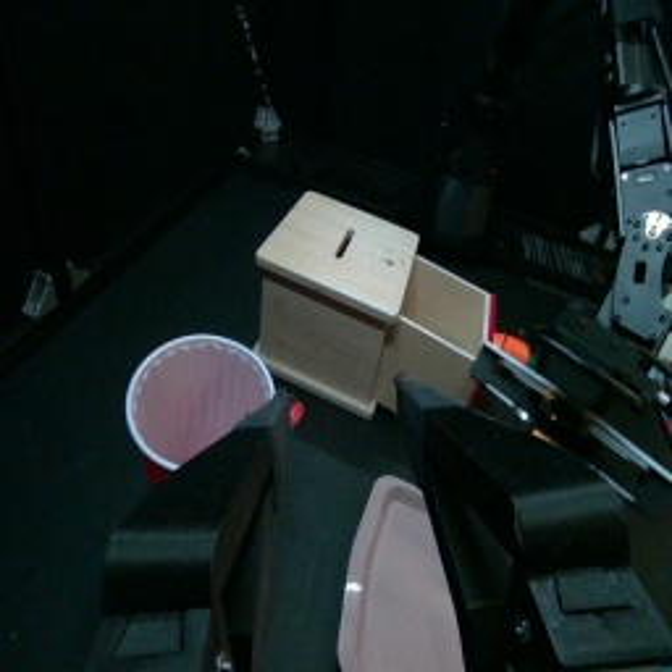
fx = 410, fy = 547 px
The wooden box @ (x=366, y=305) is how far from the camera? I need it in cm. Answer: 41.1 centimetres.
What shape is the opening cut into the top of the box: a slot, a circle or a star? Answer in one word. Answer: Slot
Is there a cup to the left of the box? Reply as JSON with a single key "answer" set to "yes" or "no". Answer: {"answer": "yes"}
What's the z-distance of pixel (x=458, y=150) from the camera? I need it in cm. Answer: 67.4 centimetres.
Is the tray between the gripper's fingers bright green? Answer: No, the tray between the gripper's fingers is pale pink.
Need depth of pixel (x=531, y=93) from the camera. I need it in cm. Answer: 83.7 centimetres.
